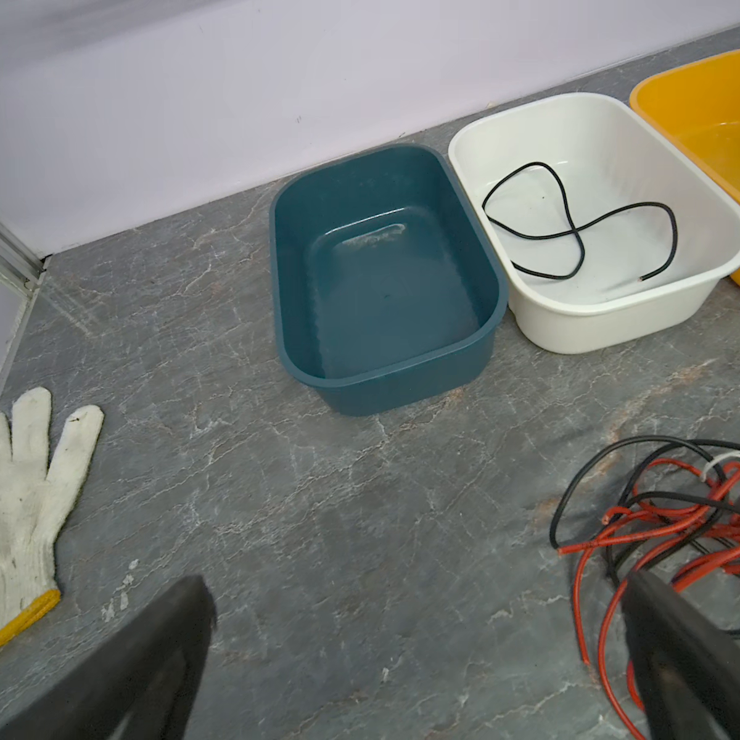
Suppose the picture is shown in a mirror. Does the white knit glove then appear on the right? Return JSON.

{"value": "yes"}

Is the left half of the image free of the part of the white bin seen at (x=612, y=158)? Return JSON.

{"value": "yes"}

